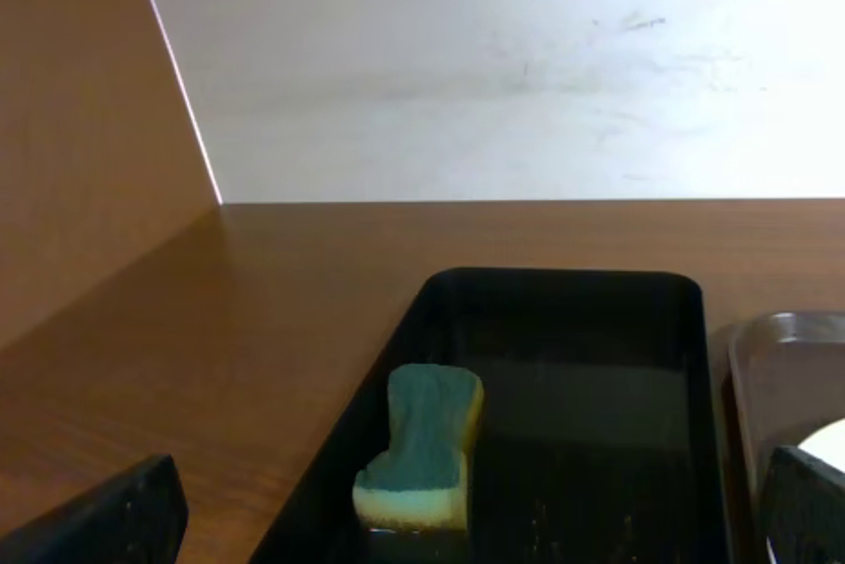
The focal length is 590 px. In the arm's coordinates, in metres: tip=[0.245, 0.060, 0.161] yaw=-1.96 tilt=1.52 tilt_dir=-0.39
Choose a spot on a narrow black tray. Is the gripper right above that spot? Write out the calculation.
Narrow black tray: at (598, 519)
Going straight down, the gripper lands: below the picture
Error right in the picture ≈ 0.040 m
Error up in the picture ≈ 0.126 m
Picture right, in the arm's axes = (cos(yaw), sin(yaw)) = (cos(-1.96), sin(-1.96)) = (-0.379, -0.925)
Picture up, in the arm's axes = (-sin(yaw), cos(yaw)) = (0.925, -0.379)
Move = error right × picture right + error up × picture up = 0.040 × (-0.379, -0.925) + 0.126 × (0.925, -0.379) = (0.101, -0.085) m
Target = tip + move = (0.245, 0.060) + (0.101, -0.085) = (0.346, -0.025) m
Distance to move = √(0.101² + (-0.085)²) = 0.132 m
Lined up (within 0.02 m)? 0.132 ≥ 0.02, so no
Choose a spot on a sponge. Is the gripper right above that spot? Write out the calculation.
Sponge: at (409, 493)
Going straight down, the gripper lands: below the picture
Error right in the picture ≈ -0.047 m
Error up in the picture ≈ 0.125 m
Picture right, in the arm's axes = (cos(yaw), sin(yaw)) = (cos(-1.96), sin(-1.96)) = (-0.379, -0.925)
Picture up, in the arm's axes = (-sin(yaw), cos(yaw)) = (0.925, -0.379)
Move = error right × picture right + error up × picture up = -0.047 × (-0.379, -0.925) + 0.125 × (0.925, -0.379) = (0.133, -0.004) m
Target = tip + move = (0.245, 0.060) + (0.133, -0.004) = (0.378, 0.056) m
Distance to move = √(0.133² + (-0.004)²) = 0.133 m
Lined up (within 0.02 m)? 0.133 ≥ 0.02, so no
